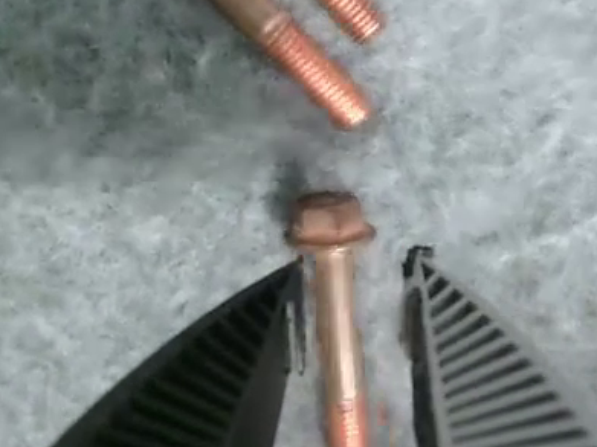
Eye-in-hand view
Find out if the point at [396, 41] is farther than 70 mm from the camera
Yes.
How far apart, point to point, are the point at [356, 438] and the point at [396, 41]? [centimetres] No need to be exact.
Around 9 cm.
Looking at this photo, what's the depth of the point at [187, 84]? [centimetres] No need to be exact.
Around 15 cm.
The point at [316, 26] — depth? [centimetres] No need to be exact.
Around 15 cm.
